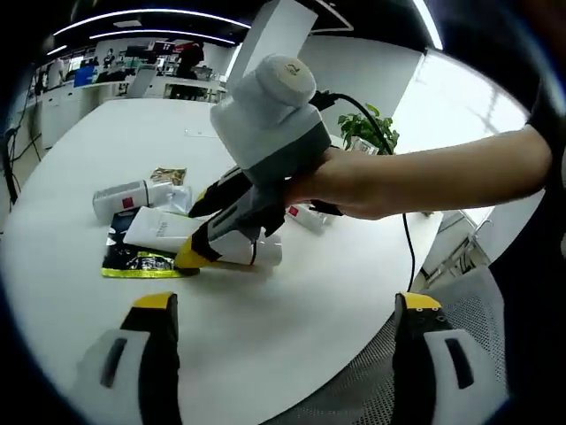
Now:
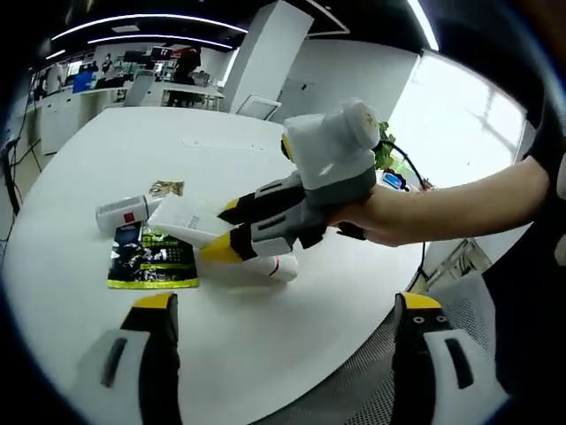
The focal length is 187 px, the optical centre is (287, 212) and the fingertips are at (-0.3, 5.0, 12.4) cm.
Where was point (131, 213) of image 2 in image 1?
[130, 198]
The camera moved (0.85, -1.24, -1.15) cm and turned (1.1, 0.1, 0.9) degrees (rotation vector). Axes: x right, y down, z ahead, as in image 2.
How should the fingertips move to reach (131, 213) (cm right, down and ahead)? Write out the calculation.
Match in image 1: (130, 198)
Lens distortion: too large to triangulate
Depth ≈ 18.8 cm
Right of the camera ≈ -21.1 cm
Down from the camera ≈ 0.2 cm
From the fingertips = (right, down, depth) − fingertips = (-21.1, 0.2, 18.8) − (-0.3, 5.0, 12.4) = (-20.8, -4.8, 6.4) cm
Is that point where the fingertips would close? no
